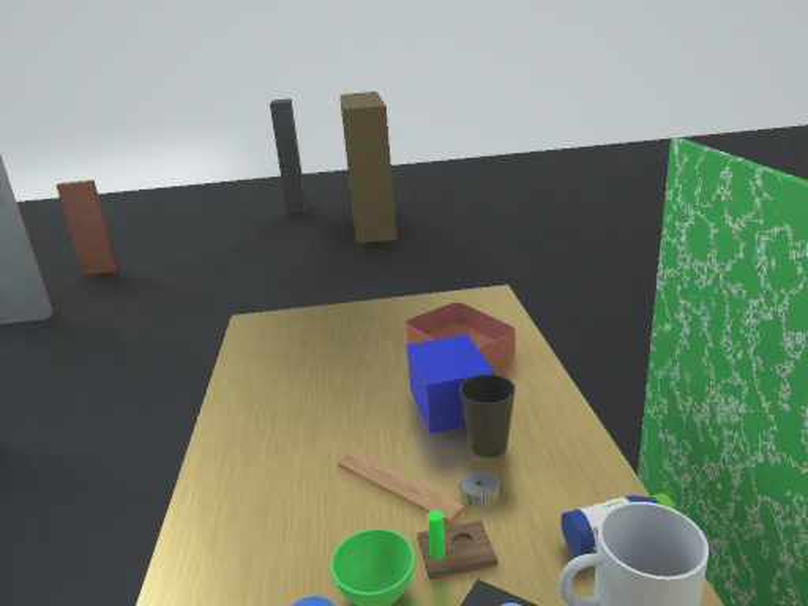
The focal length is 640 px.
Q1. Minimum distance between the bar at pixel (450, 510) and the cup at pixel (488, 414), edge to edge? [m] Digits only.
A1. 0.09

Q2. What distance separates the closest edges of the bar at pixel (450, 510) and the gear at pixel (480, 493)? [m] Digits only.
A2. 0.01

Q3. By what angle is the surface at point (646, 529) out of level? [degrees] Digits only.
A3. 90

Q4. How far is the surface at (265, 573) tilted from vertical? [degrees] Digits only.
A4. 90

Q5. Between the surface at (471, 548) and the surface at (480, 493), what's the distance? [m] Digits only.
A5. 0.08

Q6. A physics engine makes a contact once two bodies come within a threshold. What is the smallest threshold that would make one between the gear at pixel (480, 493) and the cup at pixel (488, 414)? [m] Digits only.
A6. 0.04

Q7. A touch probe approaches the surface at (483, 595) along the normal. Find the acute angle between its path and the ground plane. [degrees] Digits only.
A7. 90

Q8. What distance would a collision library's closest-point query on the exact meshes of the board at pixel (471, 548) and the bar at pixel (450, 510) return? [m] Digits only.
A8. 0.01

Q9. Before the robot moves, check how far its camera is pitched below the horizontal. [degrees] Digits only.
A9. 24

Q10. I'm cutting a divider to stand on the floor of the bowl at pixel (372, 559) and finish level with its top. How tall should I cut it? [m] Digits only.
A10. 0.04

